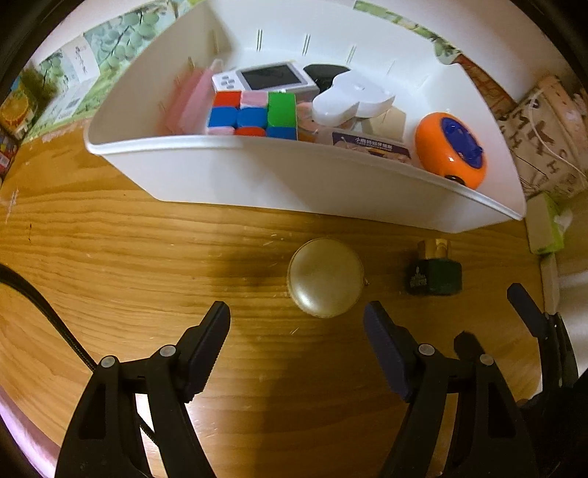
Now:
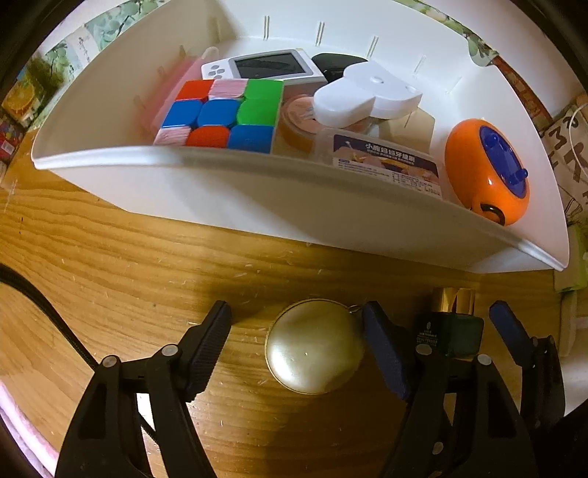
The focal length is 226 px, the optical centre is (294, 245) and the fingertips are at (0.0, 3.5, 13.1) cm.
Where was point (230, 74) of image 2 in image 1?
[240, 83]
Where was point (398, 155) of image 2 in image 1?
[379, 145]
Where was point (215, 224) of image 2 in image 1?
[243, 205]
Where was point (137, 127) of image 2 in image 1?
[163, 128]
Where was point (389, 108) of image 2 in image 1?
[370, 109]
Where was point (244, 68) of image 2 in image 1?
[250, 79]
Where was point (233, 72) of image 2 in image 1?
[242, 82]
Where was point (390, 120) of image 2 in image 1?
[370, 118]
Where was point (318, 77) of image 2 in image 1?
[312, 86]
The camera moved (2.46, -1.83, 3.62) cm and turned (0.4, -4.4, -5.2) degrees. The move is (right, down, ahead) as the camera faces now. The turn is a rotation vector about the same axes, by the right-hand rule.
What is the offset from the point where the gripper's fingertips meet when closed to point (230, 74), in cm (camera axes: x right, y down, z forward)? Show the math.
Same point in image 1: (240, 83)
Lens distortion: too large to triangulate
Depth by eye ~ 12.5 cm
Right of the camera ~ -4.7 cm
Down from the camera ~ -12.6 cm
From the fingertips = (right, down, depth) - fingertips = (-4.7, -12.6, 12.5) - (0.0, 3.5, 13.1) = (-4.7, -16.1, -0.6) cm
Between the fingers? no
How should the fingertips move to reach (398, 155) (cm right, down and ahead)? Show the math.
Same point in image 1: (379, 145)
Lens distortion: too large to triangulate
Depth by eye ~ 11.1 cm
Right of the camera ~ 5.9 cm
Down from the camera ~ -5.1 cm
From the fingertips = (right, down, depth) - fingertips = (5.9, -5.1, 11.1) - (0.0, 3.5, 13.1) = (5.9, -8.6, -2.0) cm
Between the fingers? no
